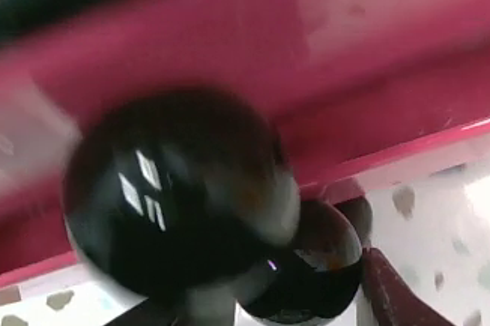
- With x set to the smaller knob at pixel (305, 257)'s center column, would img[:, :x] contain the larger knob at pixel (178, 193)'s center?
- yes
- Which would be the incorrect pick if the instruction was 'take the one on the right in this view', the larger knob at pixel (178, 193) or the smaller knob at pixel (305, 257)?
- the larger knob
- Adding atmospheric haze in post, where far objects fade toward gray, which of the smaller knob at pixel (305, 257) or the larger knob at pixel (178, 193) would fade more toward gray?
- the smaller knob
